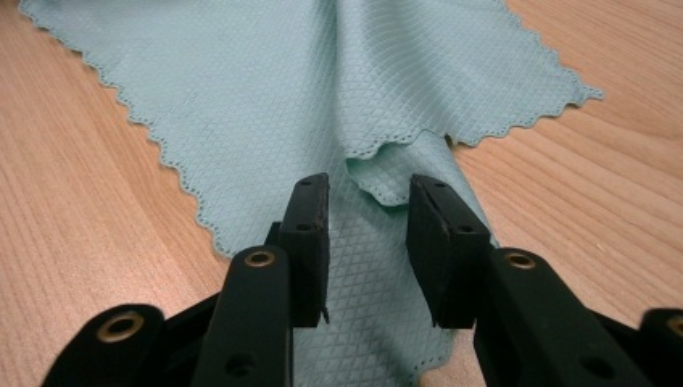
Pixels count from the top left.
Tell me how far into the scene the spot at pixel (x=102, y=205) sits, measured from the camera.
A: 17.4 centimetres
B: 11.7 centimetres
B: 11.7 centimetres

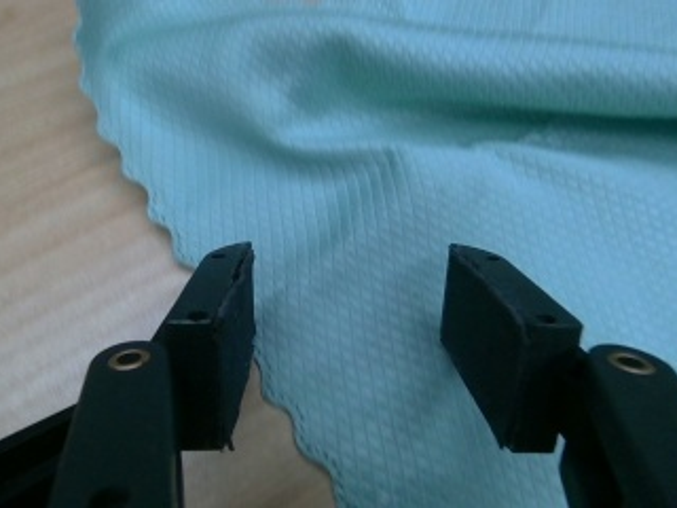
Tell me how far into the scene the spot at pixel (x=134, y=153) sits, measured from the camera.
A: 11.8 centimetres
B: 6.3 centimetres
C: 3.4 centimetres
A: 11.8 centimetres

